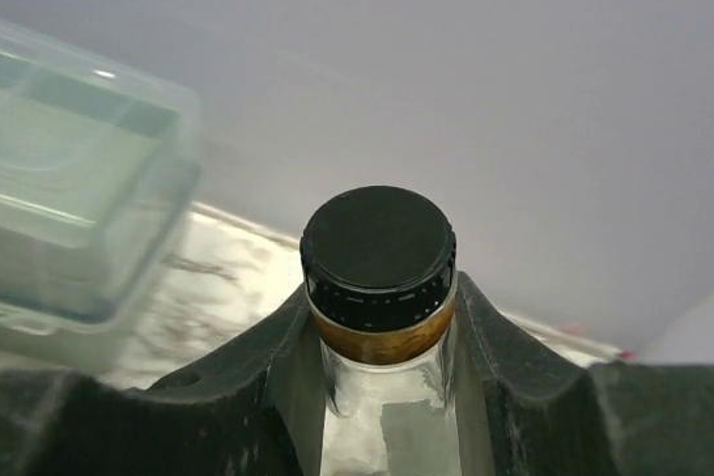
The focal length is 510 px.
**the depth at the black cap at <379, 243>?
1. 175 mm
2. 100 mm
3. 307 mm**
2.

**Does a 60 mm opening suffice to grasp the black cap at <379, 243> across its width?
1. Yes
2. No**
1.

